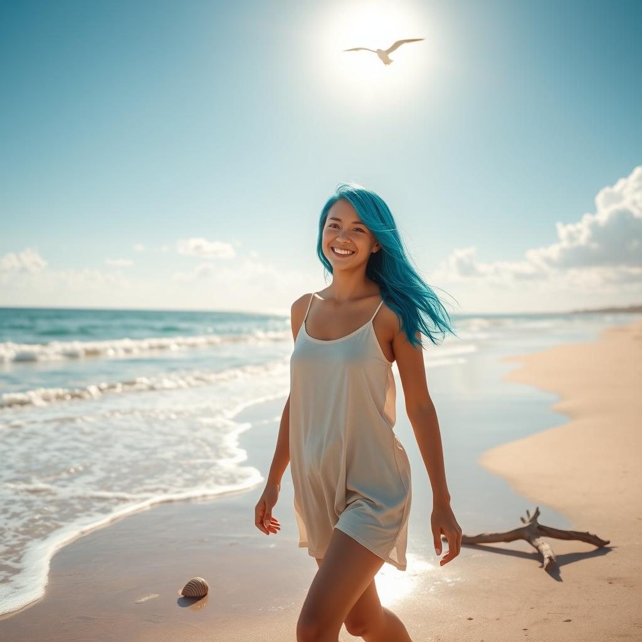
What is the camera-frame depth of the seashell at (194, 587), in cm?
370.1
